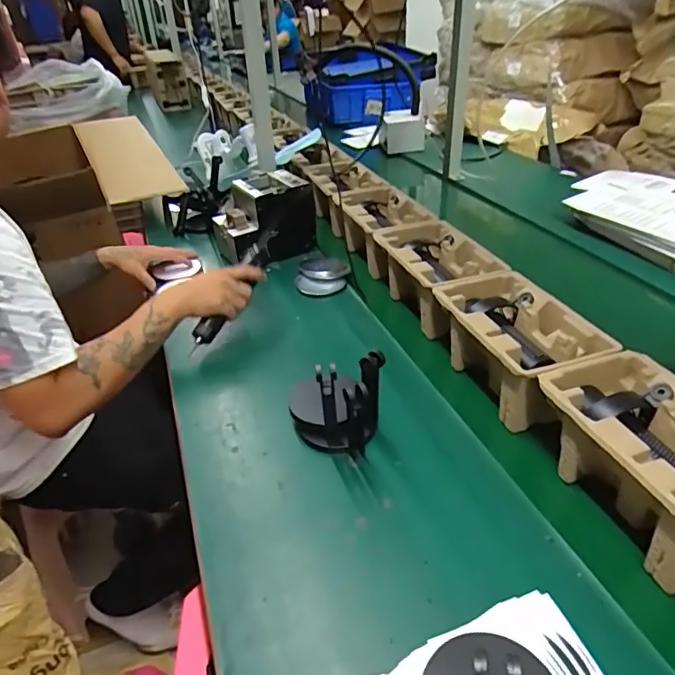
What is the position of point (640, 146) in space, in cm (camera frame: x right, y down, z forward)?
(112.8, -71.0, 192.6)

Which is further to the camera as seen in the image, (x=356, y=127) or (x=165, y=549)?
(x=356, y=127)

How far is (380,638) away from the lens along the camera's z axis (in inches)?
17.89

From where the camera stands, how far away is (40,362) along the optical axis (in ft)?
2.17

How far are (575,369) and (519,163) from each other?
111.7 centimetres

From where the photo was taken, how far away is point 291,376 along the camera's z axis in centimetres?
74.7

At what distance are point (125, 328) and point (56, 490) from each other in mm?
346

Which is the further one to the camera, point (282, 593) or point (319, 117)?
point (319, 117)

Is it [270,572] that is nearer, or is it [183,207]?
[270,572]

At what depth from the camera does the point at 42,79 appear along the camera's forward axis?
2.13 meters

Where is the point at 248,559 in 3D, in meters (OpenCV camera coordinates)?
(-0.090, 0.224, 0.521)

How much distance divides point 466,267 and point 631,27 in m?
1.66

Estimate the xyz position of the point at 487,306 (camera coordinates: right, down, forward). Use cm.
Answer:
(20.4, -4.2, 70.3)

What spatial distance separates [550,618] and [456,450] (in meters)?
0.23

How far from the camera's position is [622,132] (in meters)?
2.08

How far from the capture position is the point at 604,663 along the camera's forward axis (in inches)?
17.33

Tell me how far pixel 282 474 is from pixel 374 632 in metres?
0.21

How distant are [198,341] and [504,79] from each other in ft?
6.53

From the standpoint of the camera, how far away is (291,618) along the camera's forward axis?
470 millimetres

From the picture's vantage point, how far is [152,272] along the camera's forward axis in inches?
41.58

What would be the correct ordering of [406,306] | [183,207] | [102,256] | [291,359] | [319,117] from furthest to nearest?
[319,117] > [183,207] > [102,256] > [406,306] > [291,359]

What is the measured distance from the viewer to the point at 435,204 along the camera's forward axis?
1650mm

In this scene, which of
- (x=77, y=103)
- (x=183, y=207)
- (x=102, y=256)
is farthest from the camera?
(x=77, y=103)
